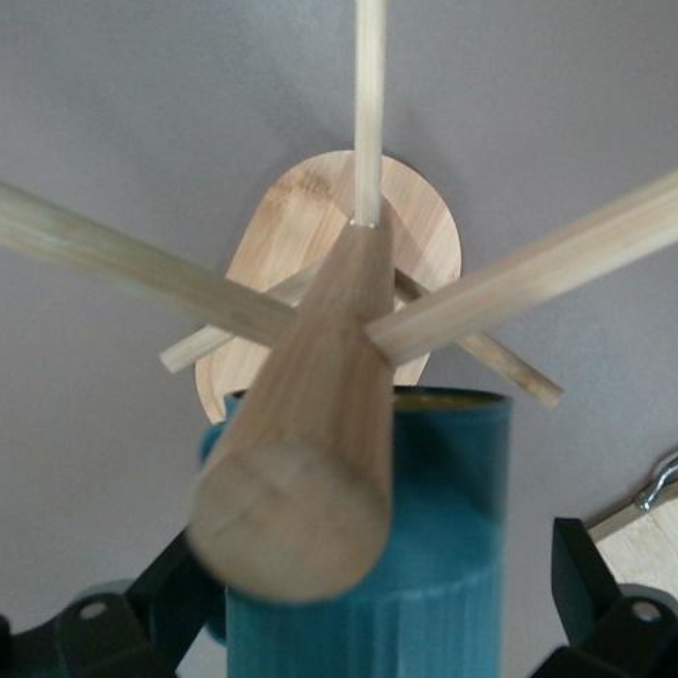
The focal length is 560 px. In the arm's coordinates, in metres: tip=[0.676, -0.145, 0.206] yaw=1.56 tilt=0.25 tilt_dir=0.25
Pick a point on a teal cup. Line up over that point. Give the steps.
Teal cup: pixel (423, 617)
Where the gripper would land: (385, 331)
Offset right in the picture: about 0.008 m
Offset up in the picture: about 0.023 m (as if seen from straight overhead; perspective puts the point's pixel below the landing spot)
Picture right, in the arm's axes = (cos(yaw), sin(yaw)) = (cos(1.56), sin(1.56)) = (0.011, 1.000)
Picture up, in the arm's axes = (-sin(yaw), cos(yaw)) = (-1.000, 0.011)
Move = offset right * picture right + offset up * picture up = 0.008 * (0.011, 1.000) + 0.023 * (-1.000, 0.011) = (-0.023, 0.008) m
New position = tip + move = (0.676, -0.145) + (-0.023, 0.008) = (0.653, -0.137) m
Distance to move = sqrt((-0.023)^2 + 0.008^2) = 0.024 m
Lined up before the move (within 0.02 m)? 0.024 >= 0.02, so no
